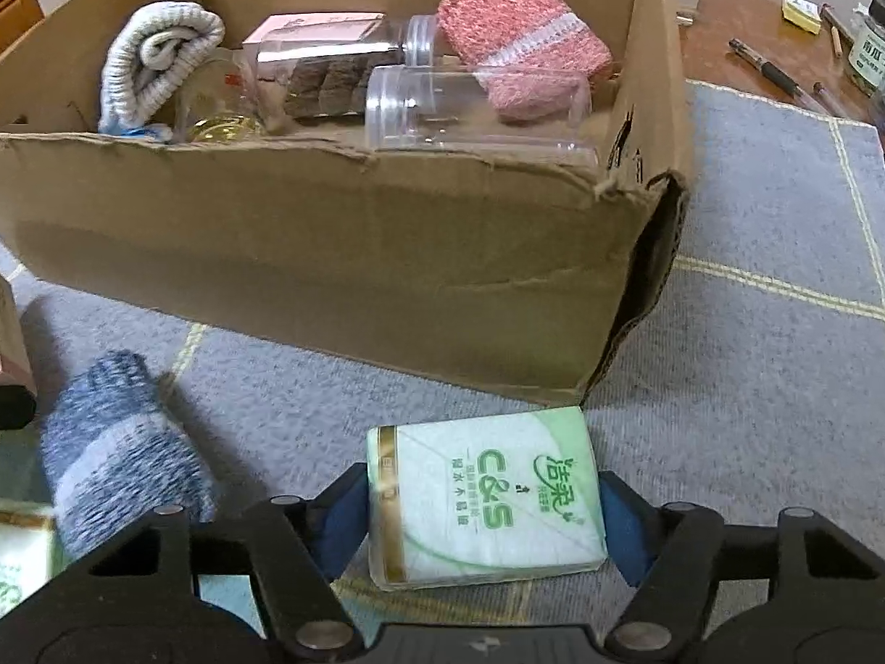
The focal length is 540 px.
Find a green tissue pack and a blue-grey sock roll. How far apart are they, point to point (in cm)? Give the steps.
Green tissue pack: at (489, 499), depth ≈ 12.9 cm
Blue-grey sock roll: at (114, 457), depth ≈ 12.7 cm
Offset across the image ≈ 10.8 cm
Depth offset = 12.9 − 12.7 = 0.2 cm
Total distance = √(offset across the image² + depth offset²) = √(10.8² + 0.2²) = 10.8 cm
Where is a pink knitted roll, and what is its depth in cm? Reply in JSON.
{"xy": [501, 14], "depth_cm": 22.7}
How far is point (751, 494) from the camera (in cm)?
16.6
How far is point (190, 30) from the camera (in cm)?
20.0
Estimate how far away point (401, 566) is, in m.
0.12
